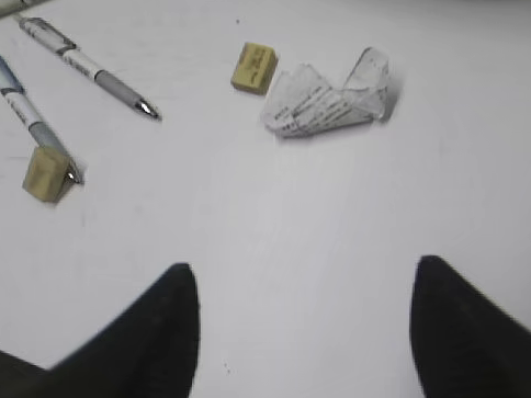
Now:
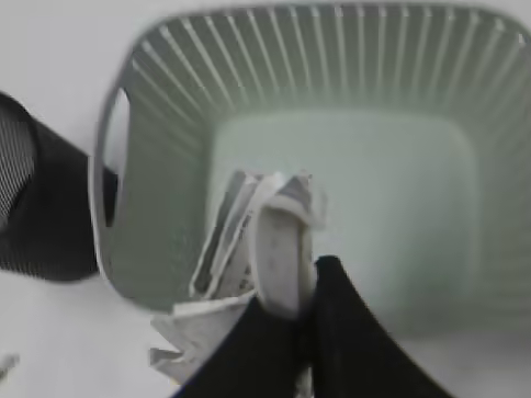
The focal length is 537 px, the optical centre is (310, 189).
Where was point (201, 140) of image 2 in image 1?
out of view
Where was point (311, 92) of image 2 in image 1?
out of view
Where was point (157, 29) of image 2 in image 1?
out of view
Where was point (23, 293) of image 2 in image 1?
out of view
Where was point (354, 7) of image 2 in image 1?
out of view
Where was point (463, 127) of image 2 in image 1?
out of view
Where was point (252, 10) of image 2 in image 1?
out of view
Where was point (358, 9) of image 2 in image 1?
out of view
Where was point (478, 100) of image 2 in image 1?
out of view
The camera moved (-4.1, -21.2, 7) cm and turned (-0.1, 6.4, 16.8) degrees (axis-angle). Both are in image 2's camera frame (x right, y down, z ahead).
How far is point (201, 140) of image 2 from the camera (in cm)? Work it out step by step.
Same point in image 1: out of view, so can't triangulate
Depth by eye ≈ 31.8 cm
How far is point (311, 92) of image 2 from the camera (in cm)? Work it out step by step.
Same point in image 1: out of view, so can't triangulate
Depth by eye ≈ 31.9 cm
